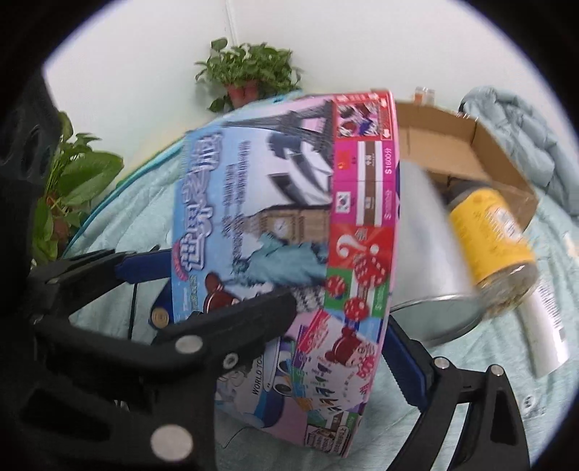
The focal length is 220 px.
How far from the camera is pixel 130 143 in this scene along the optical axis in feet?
1.700

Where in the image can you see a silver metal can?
(427, 253)

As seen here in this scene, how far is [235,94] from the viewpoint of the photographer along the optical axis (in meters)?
0.716

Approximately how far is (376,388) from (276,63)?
99.0cm

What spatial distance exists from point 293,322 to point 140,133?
31.12 inches

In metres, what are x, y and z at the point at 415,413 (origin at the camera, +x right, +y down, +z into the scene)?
(0.095, 0.127, 0.114)

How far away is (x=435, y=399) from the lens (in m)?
0.045

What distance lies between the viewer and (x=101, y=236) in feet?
0.957

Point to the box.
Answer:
(290, 224)

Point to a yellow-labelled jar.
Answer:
[492, 224]

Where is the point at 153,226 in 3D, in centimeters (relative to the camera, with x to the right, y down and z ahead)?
(-21.8, -3.5, 30.0)

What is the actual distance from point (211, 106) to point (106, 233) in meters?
0.740

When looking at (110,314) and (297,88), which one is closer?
(110,314)

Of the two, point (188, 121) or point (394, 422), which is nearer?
point (394, 422)

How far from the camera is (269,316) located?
79mm

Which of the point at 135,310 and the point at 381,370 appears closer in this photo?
the point at 381,370

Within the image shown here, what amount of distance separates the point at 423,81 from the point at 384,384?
110.3cm

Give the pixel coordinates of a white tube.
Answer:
(546, 326)

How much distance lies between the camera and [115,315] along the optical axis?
0.196 metres

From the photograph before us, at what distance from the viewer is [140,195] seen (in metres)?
0.354

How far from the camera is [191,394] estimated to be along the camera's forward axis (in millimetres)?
45
